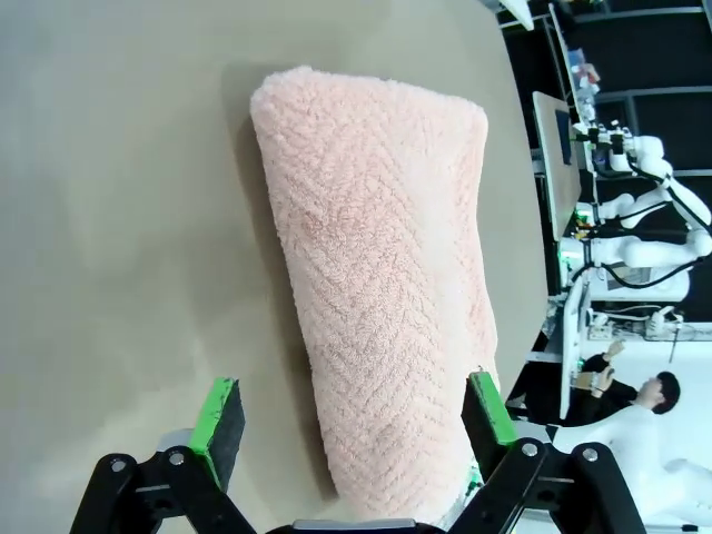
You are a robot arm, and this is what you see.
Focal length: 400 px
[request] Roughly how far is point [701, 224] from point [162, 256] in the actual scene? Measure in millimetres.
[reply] That's roughly 1766 millimetres.
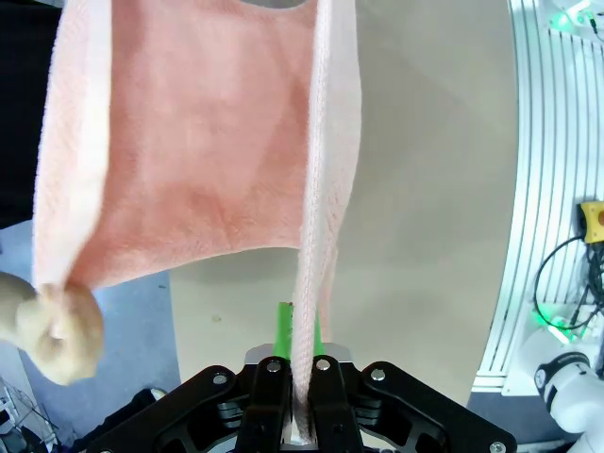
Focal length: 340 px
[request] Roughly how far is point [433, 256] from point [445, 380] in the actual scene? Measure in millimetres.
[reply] That's roughly 240 millimetres.
